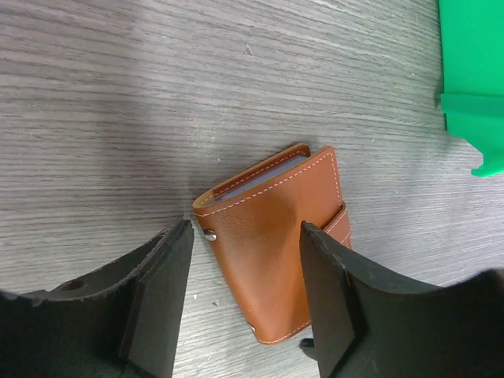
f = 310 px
Which way, and how far, should the hand shift sideways to be centered on the leather at <256, 224>?
Right: 0.2 inches.
